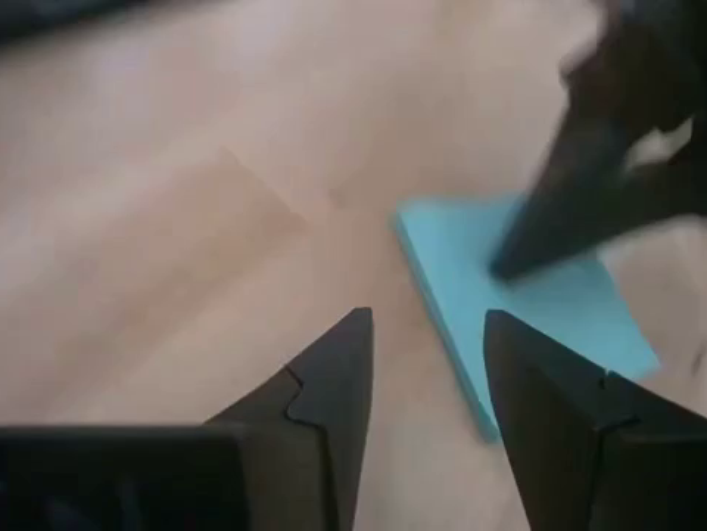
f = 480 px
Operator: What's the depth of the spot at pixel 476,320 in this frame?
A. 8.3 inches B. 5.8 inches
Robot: B. 5.8 inches
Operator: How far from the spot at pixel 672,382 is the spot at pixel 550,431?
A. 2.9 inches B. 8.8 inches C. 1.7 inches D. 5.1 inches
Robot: D. 5.1 inches
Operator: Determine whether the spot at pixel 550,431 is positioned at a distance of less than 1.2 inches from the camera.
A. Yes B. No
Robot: B. No
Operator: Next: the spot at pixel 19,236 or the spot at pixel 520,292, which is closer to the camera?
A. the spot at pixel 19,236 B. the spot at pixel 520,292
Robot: A. the spot at pixel 19,236
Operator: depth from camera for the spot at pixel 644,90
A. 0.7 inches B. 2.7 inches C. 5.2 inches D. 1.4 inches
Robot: C. 5.2 inches
